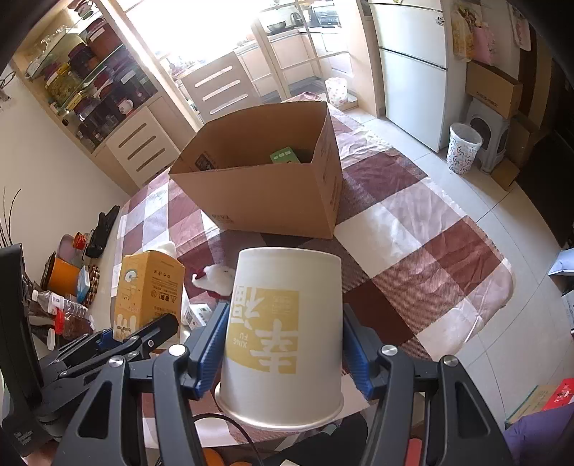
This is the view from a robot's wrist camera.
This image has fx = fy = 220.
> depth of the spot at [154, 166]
114.4 cm
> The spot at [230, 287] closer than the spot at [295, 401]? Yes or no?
No
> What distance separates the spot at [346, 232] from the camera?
34.7 cm
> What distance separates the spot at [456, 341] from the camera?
20.8 cm
